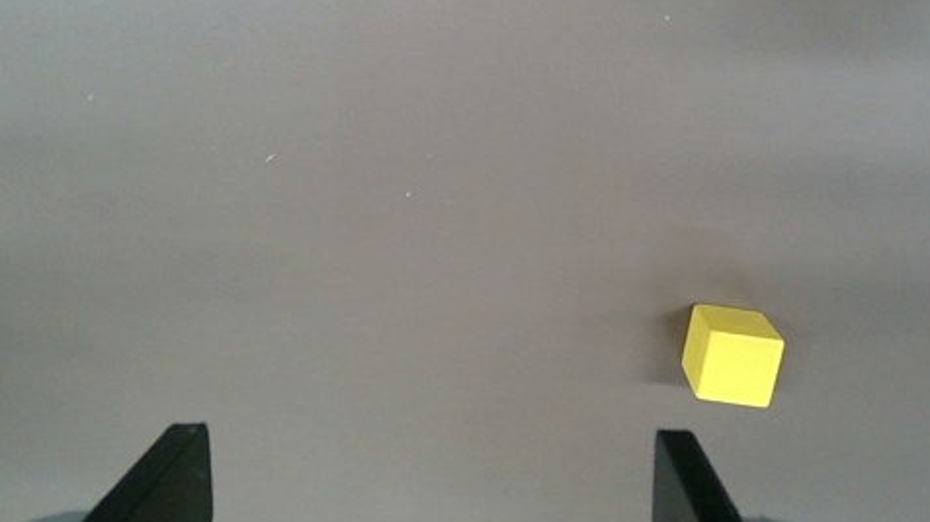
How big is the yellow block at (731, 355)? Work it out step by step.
True size ≈ 6.3 cm
Edges: (683, 349), (780, 362)
Size in the image = √((780 − 683)² + (362 − 349)²) = 98 px
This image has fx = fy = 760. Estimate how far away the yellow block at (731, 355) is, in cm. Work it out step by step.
Depth = focal length × true size / size in the image = 760 × 6.3 / 98 = 48.9 cm
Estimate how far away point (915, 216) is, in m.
0.515
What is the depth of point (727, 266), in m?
0.529
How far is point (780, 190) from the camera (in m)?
0.515
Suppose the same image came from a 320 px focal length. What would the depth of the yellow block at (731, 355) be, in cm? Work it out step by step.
Depth = focal length × true size / size in the image = 320 × 6.3 / 98 = 20.6 cm
